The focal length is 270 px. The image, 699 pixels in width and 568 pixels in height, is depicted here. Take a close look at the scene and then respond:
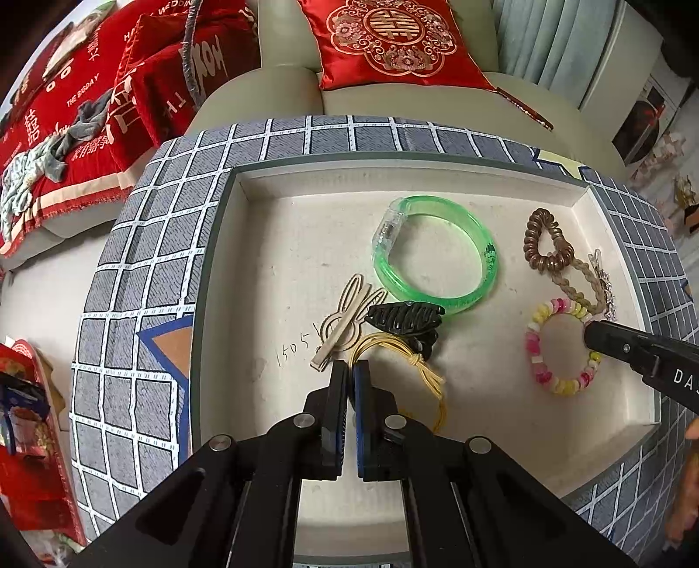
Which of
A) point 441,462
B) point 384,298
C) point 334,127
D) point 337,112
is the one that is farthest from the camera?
point 337,112

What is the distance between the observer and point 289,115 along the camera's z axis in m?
0.338

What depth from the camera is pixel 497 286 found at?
148mm

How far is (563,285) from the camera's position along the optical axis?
0.481 ft

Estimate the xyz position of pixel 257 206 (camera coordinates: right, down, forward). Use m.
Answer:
(-0.065, -0.063, 0.170)

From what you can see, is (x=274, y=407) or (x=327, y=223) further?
(x=327, y=223)

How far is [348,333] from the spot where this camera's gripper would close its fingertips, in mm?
18

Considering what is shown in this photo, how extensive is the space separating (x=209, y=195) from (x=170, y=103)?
0.504m

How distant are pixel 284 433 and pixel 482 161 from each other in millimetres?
192

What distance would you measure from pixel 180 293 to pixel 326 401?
4.93 inches

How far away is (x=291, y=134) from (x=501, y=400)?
0.263m

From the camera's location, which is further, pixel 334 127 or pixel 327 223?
pixel 334 127

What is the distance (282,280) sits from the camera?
0.149 m

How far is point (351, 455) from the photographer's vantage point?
4.55 inches

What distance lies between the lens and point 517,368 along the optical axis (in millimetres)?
129

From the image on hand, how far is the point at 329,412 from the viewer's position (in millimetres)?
84

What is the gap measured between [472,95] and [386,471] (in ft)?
2.146

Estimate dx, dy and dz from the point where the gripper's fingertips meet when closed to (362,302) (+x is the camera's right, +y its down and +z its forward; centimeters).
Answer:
(0.6, -3.3, 1.3)

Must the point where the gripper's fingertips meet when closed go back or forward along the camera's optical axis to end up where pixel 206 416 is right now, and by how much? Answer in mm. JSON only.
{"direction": "back", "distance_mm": 30}

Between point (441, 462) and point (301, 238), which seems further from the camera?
point (301, 238)

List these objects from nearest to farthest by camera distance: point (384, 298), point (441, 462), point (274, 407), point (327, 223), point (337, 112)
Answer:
point (441, 462)
point (274, 407)
point (384, 298)
point (327, 223)
point (337, 112)

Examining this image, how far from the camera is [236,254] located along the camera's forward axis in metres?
0.150

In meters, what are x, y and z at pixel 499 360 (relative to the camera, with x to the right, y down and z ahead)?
(0.081, 0.034, 0.131)

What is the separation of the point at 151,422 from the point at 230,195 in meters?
0.149

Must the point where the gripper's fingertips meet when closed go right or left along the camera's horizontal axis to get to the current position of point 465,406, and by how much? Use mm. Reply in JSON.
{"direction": "right", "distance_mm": 59}

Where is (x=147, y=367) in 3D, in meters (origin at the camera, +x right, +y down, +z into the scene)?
(-0.132, 0.044, 0.133)

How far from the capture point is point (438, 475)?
5.5cm
